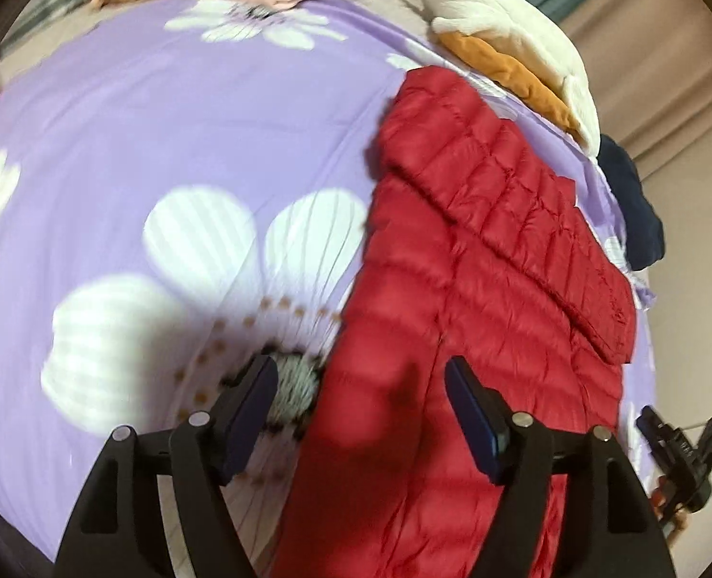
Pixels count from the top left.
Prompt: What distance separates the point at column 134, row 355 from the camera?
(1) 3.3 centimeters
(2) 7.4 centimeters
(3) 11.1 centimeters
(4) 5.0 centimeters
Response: (3) 11.1 centimeters

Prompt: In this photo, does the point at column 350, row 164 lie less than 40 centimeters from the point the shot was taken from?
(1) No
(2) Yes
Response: (2) Yes

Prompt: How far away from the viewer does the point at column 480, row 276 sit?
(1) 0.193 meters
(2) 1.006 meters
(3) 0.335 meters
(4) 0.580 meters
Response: (1) 0.193 meters

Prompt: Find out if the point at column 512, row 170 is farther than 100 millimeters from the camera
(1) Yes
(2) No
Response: (1) Yes

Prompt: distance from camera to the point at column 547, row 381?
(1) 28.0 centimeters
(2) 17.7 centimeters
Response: (2) 17.7 centimeters

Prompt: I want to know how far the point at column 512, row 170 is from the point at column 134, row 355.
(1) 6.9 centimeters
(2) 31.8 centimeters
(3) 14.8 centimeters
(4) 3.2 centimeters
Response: (2) 31.8 centimeters

